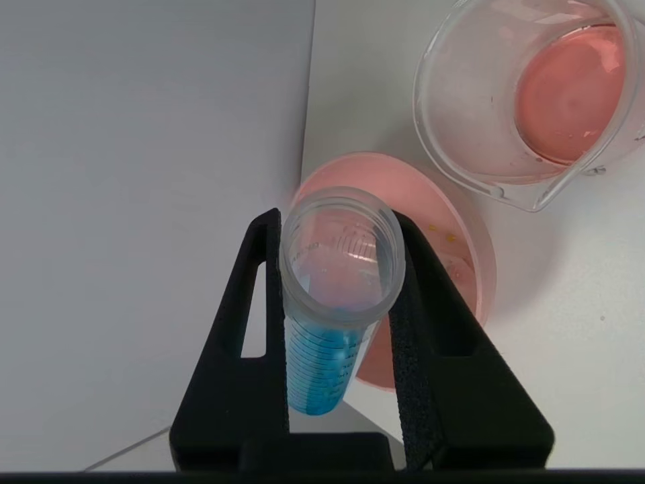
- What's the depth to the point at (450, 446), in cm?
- About 6.4 cm
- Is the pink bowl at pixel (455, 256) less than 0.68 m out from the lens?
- Yes
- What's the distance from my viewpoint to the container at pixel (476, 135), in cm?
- About 24.7 cm
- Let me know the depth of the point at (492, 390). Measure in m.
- About 0.072 m
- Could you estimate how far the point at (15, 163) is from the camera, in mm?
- About 232 mm
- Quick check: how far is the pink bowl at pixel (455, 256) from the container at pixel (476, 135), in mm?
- About 89 mm
